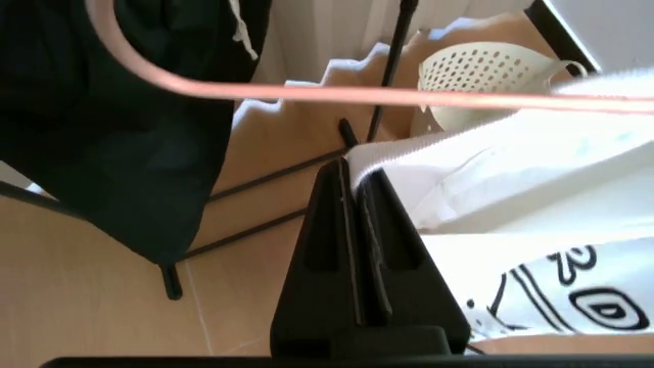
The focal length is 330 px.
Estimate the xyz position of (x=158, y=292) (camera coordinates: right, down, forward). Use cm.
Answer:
(-54.9, 35.8, 108.6)

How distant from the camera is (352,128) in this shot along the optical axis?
1.228 m

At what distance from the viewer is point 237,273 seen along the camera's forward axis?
1.102m

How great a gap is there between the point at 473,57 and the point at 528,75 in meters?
0.165

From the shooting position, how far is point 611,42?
1.044m

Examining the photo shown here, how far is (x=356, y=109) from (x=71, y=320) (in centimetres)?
121.0

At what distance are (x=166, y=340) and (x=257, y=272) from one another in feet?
1.151

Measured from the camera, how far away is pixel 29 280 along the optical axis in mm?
1098

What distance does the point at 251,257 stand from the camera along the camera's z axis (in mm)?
1116

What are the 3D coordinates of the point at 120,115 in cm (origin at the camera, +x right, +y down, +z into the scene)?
(-18.6, -6.4, 29.8)

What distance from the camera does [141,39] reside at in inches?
11.59

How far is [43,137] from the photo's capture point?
0.261 meters

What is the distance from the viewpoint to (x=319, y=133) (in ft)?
4.037

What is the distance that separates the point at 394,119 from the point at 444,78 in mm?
215

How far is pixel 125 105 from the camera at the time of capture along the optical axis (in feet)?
0.966

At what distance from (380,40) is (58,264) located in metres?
1.350

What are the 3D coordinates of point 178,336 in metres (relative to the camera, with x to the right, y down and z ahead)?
(-0.466, 0.485, 1.044)

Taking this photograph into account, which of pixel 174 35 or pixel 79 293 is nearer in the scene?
pixel 174 35

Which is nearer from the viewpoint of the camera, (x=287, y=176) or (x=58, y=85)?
(x=58, y=85)

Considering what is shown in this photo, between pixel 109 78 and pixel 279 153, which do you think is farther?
pixel 279 153

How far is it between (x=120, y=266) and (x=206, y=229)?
31.4cm
